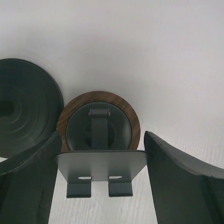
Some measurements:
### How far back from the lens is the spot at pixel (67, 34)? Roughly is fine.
21 centimeters

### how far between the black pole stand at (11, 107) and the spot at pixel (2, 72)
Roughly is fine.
4 centimeters

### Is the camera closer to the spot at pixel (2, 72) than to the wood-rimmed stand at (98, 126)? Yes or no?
no

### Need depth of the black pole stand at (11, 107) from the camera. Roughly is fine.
18 centimeters

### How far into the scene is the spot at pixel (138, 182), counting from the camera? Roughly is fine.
22 centimeters

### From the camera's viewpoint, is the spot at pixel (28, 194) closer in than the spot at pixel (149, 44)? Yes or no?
yes

